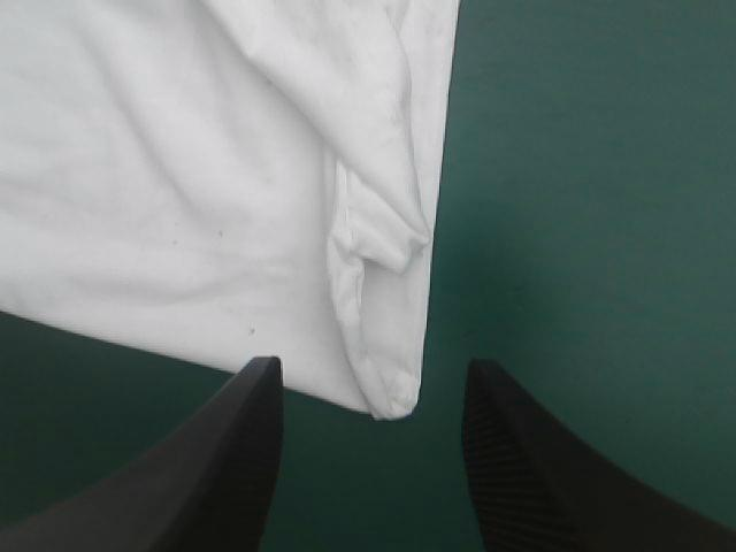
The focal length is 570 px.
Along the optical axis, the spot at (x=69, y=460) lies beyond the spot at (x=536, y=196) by 0.047 m.
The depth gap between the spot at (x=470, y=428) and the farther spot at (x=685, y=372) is 0.132 m.
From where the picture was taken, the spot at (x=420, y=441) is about 0.267 m away.
